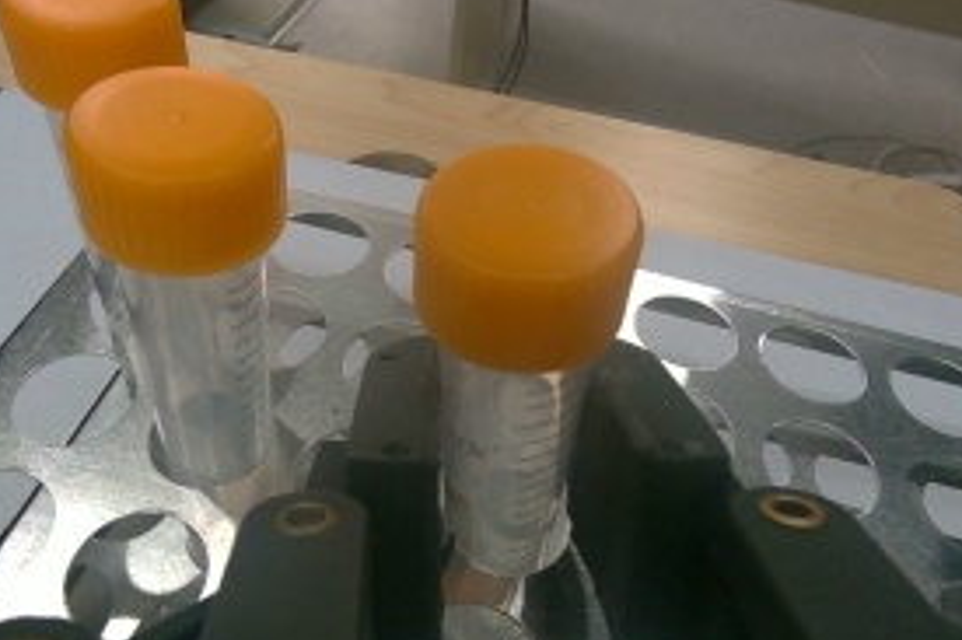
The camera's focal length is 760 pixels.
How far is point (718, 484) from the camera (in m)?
0.07
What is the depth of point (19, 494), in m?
0.19
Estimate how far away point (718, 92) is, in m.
1.68
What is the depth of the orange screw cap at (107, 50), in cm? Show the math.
Real size ~ 2.0 cm
Endpoints: (8, 50), (183, 50)
Apparent size = 183 - 8 = 175 px
Distance from the camera = focal length * real size / apparent size = 760 * 2.0 / 175 = 8.7 cm
